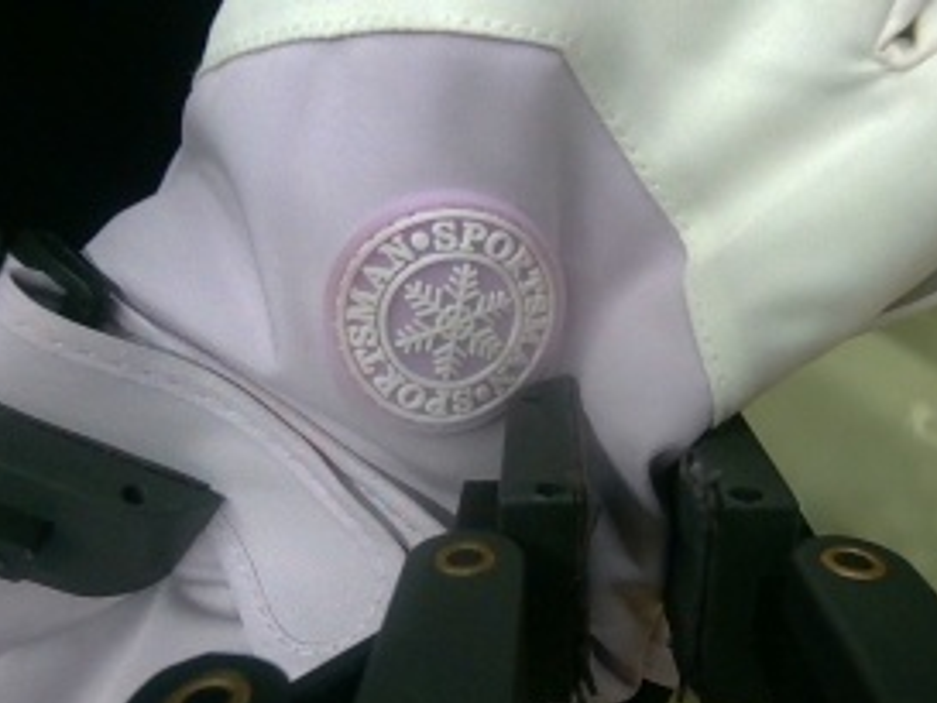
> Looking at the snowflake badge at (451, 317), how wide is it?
1.1 inches
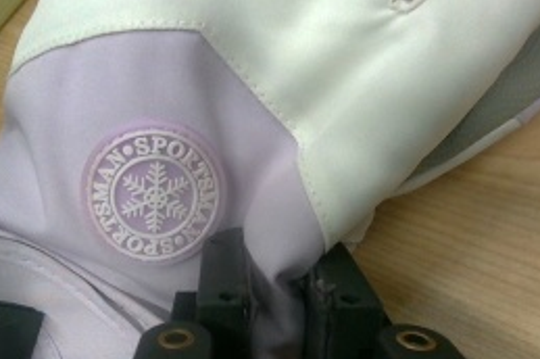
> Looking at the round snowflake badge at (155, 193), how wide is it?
1.1 inches
